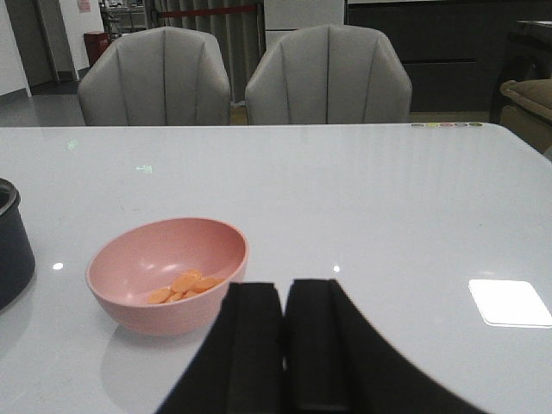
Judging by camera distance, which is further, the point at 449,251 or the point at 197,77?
the point at 197,77

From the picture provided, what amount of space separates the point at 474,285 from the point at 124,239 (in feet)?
1.093

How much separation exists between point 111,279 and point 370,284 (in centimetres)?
23.9

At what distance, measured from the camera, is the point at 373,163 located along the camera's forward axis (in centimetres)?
68.9

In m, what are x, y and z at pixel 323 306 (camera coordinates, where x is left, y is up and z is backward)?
(-0.011, -0.025, -0.097)

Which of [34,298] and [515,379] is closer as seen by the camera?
[515,379]

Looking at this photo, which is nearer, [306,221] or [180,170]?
[306,221]

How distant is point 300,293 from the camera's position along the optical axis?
100mm

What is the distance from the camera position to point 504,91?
1.408 m

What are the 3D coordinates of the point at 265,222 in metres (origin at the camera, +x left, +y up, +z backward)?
(0.011, -0.032, -0.532)

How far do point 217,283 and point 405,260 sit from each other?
7.71 inches

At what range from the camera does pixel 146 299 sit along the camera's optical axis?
0.391 m

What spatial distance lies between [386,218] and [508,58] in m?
1.577

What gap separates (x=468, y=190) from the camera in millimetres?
587

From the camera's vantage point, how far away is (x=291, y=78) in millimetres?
1227

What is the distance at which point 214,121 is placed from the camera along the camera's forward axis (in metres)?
1.249

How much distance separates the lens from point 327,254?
1.513 feet

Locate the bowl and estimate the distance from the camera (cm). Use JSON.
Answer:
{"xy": [167, 272], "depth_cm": 41.8}
